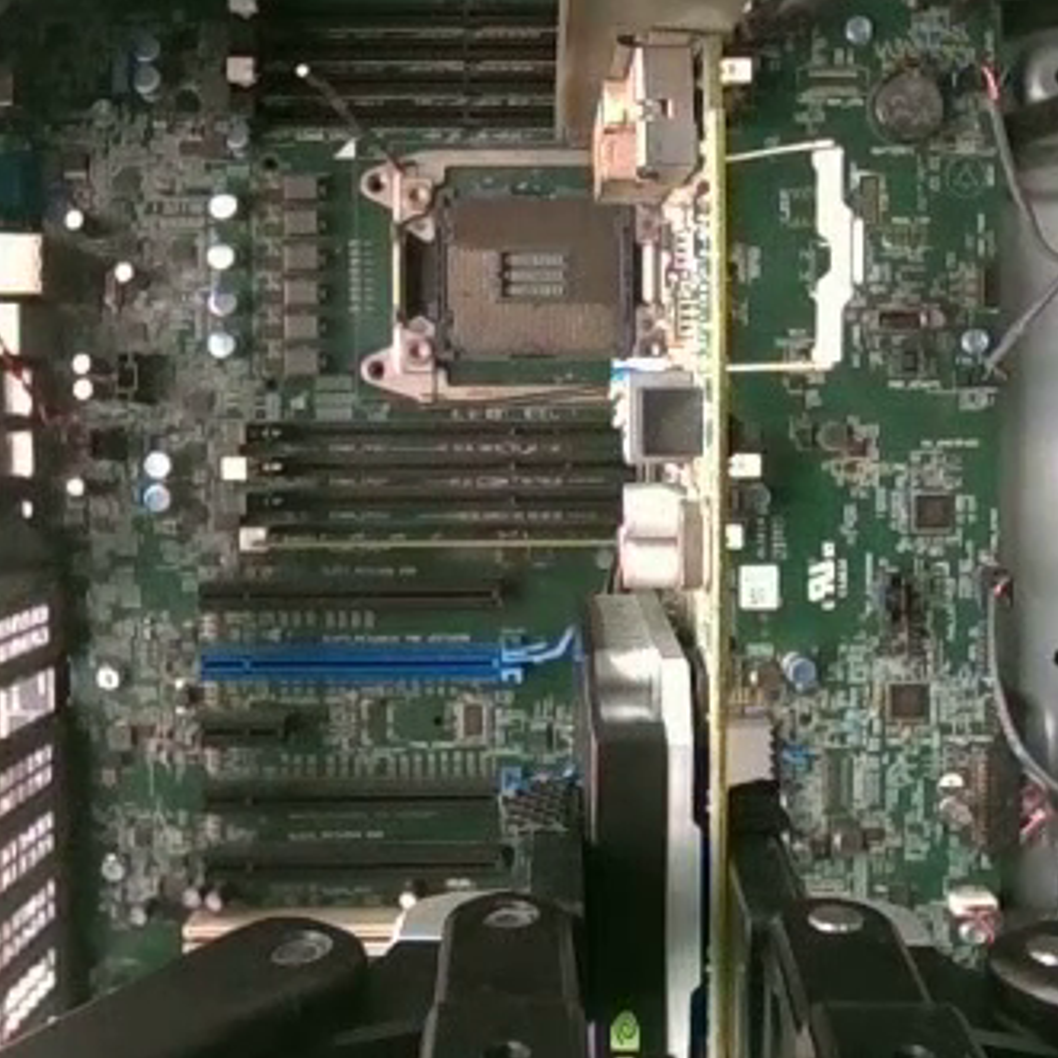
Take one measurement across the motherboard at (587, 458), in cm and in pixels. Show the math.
Actual span ≈ 28.8 cm
Edges: (49, 488), (993, 436)
Apparent span = √((993 - 49)² + (488 - 436)²) = 945 px
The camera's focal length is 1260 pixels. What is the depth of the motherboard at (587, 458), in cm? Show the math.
Distance from the camera = focal length × actual span / apparent span = 1260 × 28.8 / 945 = 38.4 cm
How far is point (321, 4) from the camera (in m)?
0.378
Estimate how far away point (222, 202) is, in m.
0.372
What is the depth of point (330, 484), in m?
0.379
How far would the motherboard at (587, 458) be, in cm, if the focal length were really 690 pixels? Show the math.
Distance from the camera = focal length × actual span / apparent span = 690 × 28.8 / 945 = 21.0 cm
